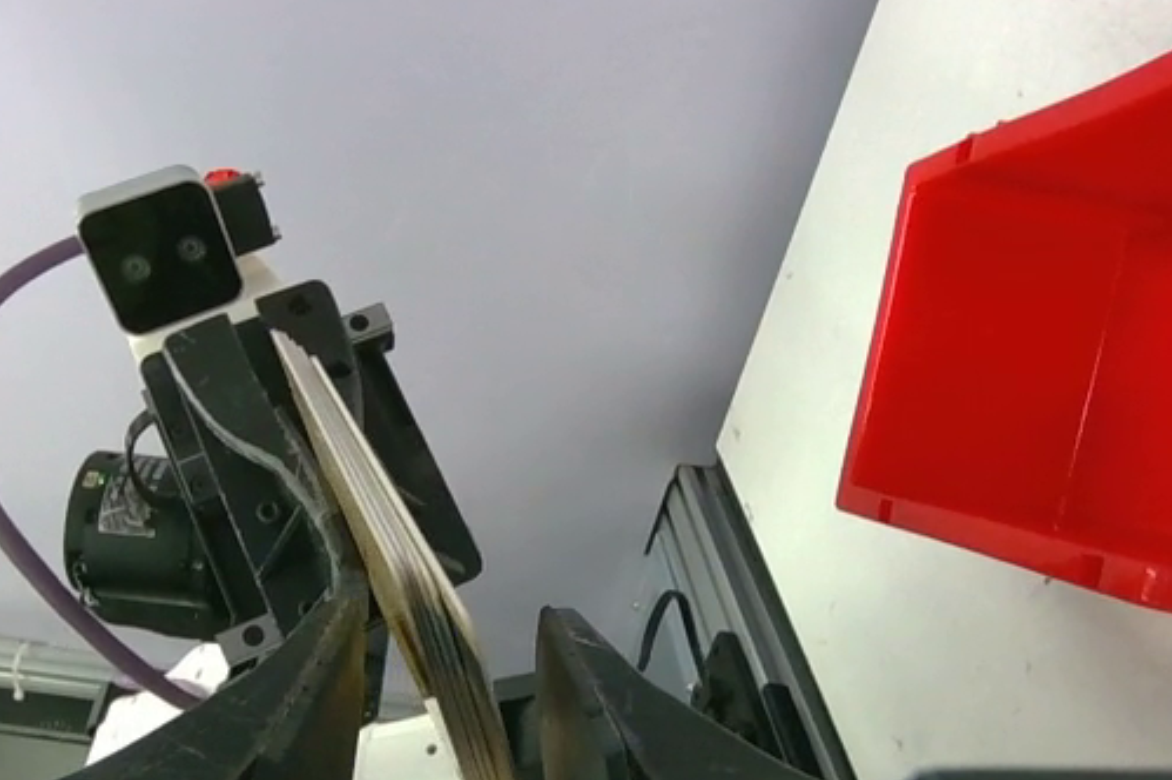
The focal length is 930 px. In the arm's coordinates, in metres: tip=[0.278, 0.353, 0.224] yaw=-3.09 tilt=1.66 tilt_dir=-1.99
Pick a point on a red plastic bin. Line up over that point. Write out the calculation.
Red plastic bin: pixel (1039, 424)
Where the gripper would land: (449, 618)
Error right in the image ≈ 0.020 m
Error up in the image ≈ 0.159 m
Image right, in the arm's axes = (cos(yaw), sin(yaw)) = (cos(-3.09), sin(-3.09)) = (-0.999, -0.052)
Image up, in the arm's axes = (-sin(yaw), cos(yaw)) = (0.052, -0.999)
Move = error right * image right + error up * image up = 0.020 * (-0.999, -0.052) + 0.159 * (0.052, -0.999) = (-0.012, -0.160) m
Goal = tip + move = (0.278, 0.353) + (-0.012, -0.160) = (0.266, 0.193) m
Length of the move = sqrt((-0.012)^2 + (-0.160)^2) = 0.160 m
Already lined up (within 0.02 m)? 0.160 >= 0.02, so no
